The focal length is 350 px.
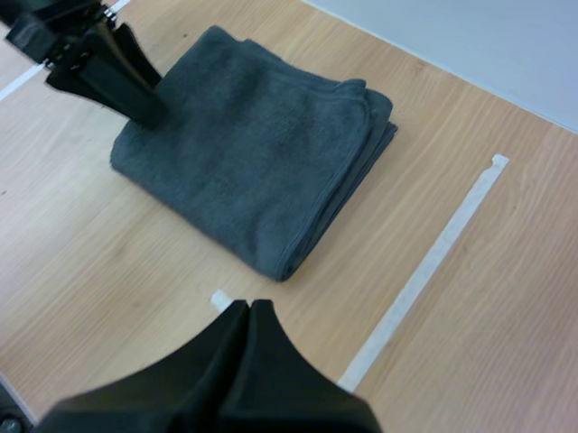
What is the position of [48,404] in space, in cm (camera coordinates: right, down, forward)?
(-17.7, 13.4, 25.1)

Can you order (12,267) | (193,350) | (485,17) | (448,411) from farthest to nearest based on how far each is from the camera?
(485,17) → (12,267) → (448,411) → (193,350)

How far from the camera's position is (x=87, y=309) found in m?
0.275

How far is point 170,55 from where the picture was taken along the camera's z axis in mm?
372

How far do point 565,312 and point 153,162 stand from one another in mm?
345

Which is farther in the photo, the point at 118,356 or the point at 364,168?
the point at 364,168

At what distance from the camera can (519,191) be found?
0.949 ft

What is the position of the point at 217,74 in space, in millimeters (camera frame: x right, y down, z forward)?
(-70, -134, 320)

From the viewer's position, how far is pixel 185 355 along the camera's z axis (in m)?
0.074

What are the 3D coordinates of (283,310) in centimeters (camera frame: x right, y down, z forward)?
(-0.8, 6.9, 26.6)

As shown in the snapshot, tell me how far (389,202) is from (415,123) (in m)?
0.086

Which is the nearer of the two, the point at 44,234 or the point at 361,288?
the point at 361,288

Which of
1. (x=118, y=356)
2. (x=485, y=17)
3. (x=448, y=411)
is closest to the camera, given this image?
(x=448, y=411)

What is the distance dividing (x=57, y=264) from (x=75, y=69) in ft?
0.522

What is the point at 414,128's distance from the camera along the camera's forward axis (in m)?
0.319

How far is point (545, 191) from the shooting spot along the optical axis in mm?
288

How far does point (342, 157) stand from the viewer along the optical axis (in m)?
0.286

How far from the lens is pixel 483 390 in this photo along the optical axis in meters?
0.237

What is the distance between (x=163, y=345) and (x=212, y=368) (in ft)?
0.721

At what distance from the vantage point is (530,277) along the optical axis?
0.862 feet

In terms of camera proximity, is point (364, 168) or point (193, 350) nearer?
point (193, 350)

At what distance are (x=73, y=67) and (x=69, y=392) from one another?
9.17 inches

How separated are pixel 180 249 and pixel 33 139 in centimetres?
20.1
